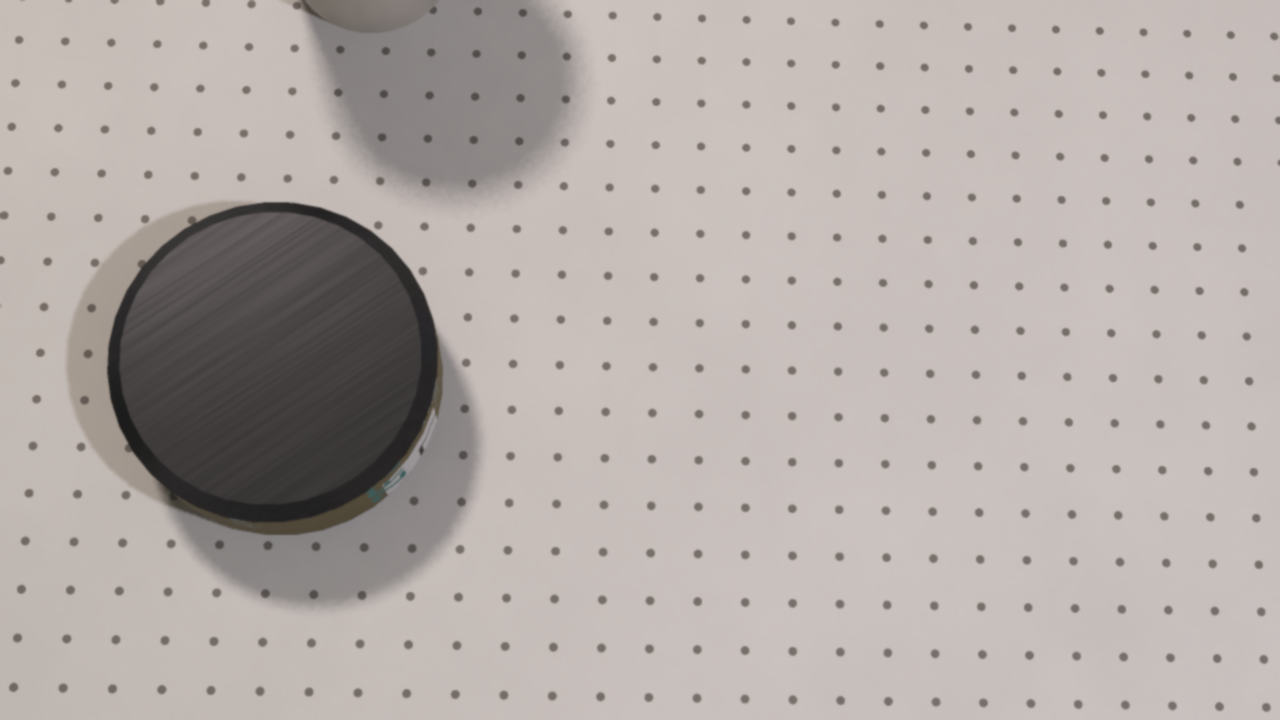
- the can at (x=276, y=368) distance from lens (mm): 506
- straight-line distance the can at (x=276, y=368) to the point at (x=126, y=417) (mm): 40
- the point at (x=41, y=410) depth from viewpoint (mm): 536
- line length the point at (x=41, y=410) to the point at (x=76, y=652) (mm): 66
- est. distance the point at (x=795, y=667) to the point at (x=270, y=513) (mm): 146
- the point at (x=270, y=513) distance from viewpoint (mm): 500
